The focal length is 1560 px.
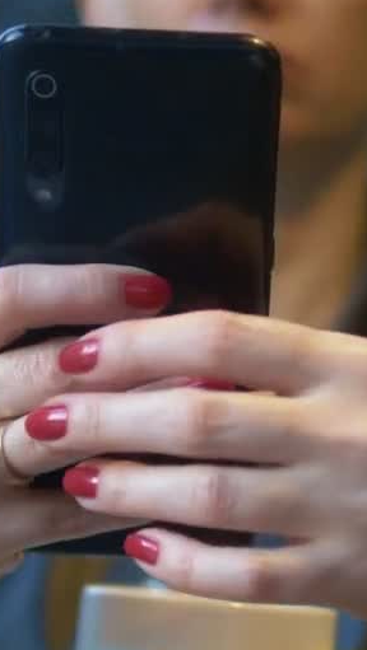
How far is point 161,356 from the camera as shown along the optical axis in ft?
1.55

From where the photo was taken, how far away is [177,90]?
498mm

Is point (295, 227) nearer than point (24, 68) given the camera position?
No

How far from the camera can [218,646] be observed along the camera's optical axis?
20.1 inches

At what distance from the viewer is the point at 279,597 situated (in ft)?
1.57

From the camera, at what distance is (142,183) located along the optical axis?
50 centimetres

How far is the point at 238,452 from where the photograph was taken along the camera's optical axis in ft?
1.53

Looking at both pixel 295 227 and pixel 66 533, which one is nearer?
pixel 66 533

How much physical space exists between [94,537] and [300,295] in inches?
21.5

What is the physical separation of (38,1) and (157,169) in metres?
0.98

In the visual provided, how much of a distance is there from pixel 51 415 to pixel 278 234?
2.05 ft

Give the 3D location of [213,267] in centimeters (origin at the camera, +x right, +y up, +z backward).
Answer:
(1, 2, -50)

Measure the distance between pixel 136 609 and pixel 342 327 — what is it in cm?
54

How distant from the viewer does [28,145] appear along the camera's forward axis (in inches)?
19.8

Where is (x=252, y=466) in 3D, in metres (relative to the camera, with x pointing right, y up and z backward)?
(0.02, -0.04, -0.48)

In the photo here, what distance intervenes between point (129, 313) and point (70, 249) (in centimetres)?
3

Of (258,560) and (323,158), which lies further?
(323,158)

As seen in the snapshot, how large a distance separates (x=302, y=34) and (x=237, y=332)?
28.3 inches

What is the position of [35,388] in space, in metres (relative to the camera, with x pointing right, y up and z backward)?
(-0.05, -0.02, -0.50)

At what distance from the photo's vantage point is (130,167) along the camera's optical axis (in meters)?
0.50

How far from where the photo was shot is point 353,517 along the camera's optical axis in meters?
0.47
